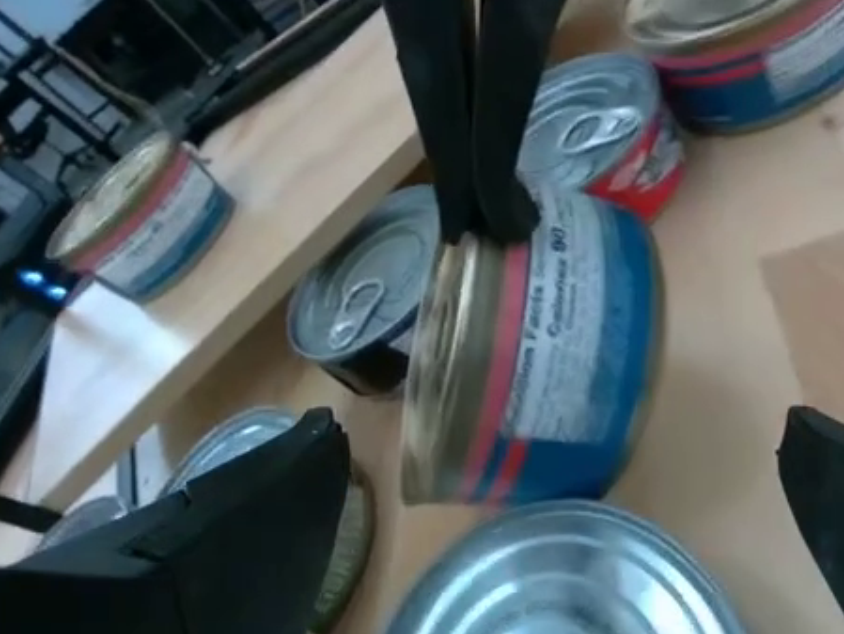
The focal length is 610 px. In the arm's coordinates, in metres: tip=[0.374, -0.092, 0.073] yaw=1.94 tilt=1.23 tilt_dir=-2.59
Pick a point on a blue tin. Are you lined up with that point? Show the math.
Blue tin: at (531, 369)
Going straight down, the gripper lands at: (620, 515)
Gap right in the image: about -0.003 m
Gap up in the image: about 0.014 m
Image right, in the arm's axes = (cos(yaw), sin(yaw)) = (cos(1.94), sin(1.94)) = (-0.361, 0.933)
Image up, in the arm's axes = (-sin(yaw), cos(yaw)) = (-0.933, -0.361)
Move = gap right * image right + gap up * image up = -0.003 * (-0.361, 0.933) + 0.014 * (-0.933, -0.361) = (-0.012, -0.008) m
Target = tip + move = (0.374, -0.092) + (-0.012, -0.008) = (0.362, -0.100) m
Length of the move = sqrt((-0.012)^2 + (-0.008)^2) = 0.014 m
Lined up (within 0.02 m)? 0.014 < 0.02, so yes
